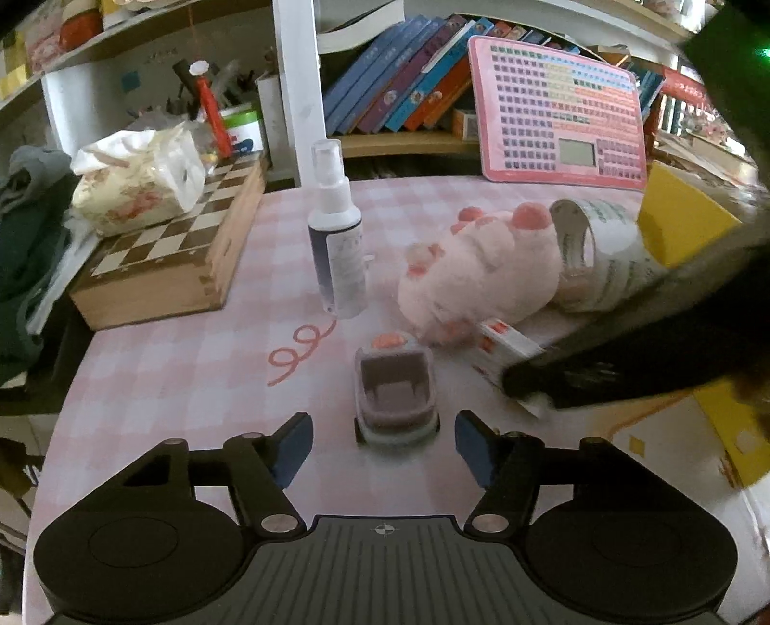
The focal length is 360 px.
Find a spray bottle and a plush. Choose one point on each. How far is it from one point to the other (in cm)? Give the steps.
Spray bottle: pixel (335, 218), depth ~ 19.9 cm
Plush: pixel (495, 263), depth ~ 18.4 cm
Gap in the image plane ~ 9.3 cm
Depth gap = 19.9 - 18.4 = 1.5 cm
Straight-line distance = sqrt(gap in the image plane**2 + depth gap**2) = sqrt(9.3**2 + 1.5**2) = 9.4 cm
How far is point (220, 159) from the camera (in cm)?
39.0
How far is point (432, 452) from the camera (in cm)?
17.6
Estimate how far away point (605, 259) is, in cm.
19.1
